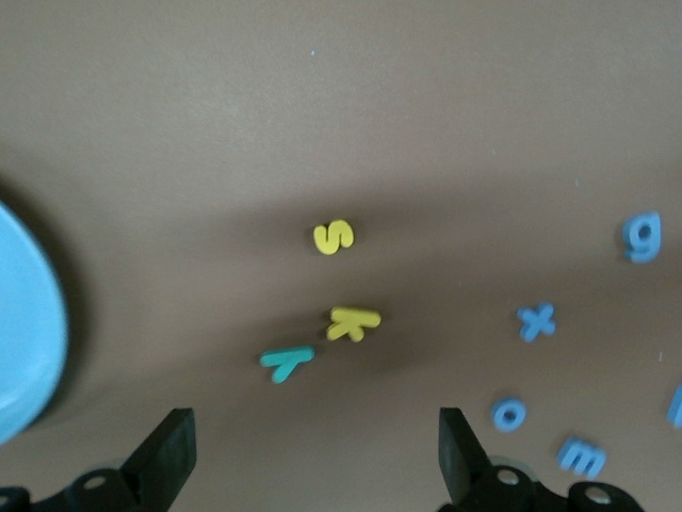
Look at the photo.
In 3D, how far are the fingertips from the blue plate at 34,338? approximately 203 millimeters
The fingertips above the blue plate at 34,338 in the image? no
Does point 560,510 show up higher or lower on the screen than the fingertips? lower
